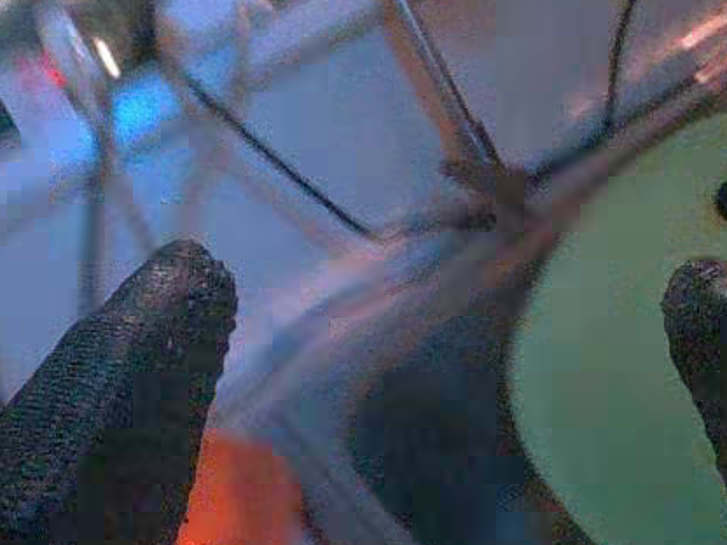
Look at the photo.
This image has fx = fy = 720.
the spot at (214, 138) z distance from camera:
513mm.
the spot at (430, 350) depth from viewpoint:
480mm.
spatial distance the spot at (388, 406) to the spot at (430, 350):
49mm.
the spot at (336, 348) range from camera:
529mm.
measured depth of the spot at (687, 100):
603mm.
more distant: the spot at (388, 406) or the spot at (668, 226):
The spot at (388, 406).
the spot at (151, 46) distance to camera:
484mm.
